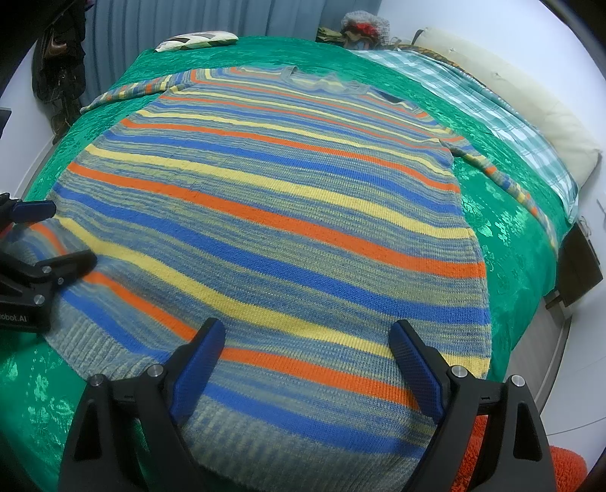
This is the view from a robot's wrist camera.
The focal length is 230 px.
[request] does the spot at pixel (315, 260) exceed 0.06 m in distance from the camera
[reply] Yes
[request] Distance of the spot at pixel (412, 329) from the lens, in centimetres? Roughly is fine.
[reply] 9
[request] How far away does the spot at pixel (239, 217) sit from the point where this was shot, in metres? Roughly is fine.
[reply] 0.12
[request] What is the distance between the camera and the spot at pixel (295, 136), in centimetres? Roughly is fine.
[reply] 18
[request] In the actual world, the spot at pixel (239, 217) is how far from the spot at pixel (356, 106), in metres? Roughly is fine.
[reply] 0.28
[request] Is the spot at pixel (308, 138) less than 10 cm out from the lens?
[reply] No
